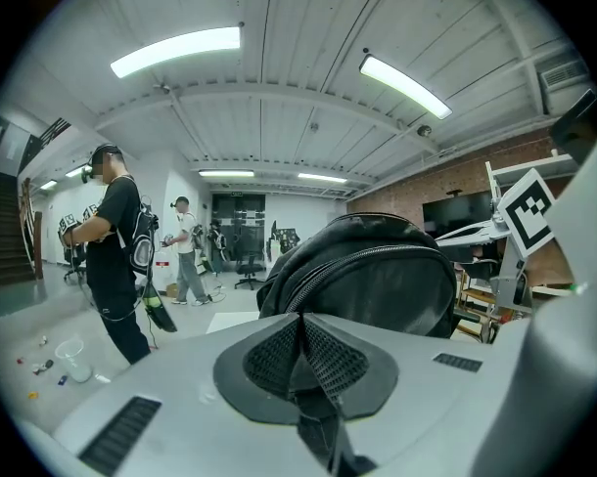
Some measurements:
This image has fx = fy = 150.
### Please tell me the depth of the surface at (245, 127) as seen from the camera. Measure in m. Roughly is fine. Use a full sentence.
The surface at (245, 127) sits 2.1 meters from the camera.

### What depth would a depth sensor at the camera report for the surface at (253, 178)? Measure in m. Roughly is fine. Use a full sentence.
The surface at (253, 178) has a depth from the camera of 3.9 meters.

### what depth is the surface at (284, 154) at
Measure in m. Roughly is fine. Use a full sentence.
From the lens, the surface at (284, 154) is about 3.0 meters away.

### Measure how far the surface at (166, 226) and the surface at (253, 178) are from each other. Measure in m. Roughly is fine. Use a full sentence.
The real-world distance between the surface at (166, 226) and the surface at (253, 178) is approximately 2.5 meters.

